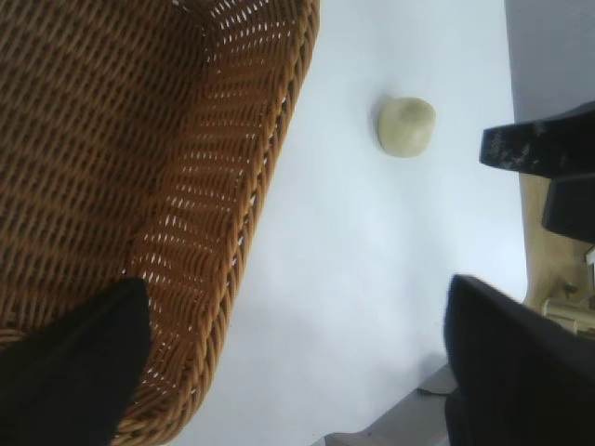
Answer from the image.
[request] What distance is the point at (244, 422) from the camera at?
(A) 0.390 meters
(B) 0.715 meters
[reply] A
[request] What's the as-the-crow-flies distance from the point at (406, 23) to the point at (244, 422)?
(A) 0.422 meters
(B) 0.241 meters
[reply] A
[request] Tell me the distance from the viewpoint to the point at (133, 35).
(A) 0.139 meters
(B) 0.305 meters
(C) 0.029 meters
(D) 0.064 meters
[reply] B
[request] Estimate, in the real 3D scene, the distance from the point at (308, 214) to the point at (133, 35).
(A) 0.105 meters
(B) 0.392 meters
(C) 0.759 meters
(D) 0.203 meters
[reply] D
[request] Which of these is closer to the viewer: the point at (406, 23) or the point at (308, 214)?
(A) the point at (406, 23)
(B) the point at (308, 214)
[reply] B
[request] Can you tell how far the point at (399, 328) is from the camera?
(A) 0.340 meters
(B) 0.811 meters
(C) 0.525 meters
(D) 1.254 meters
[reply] C
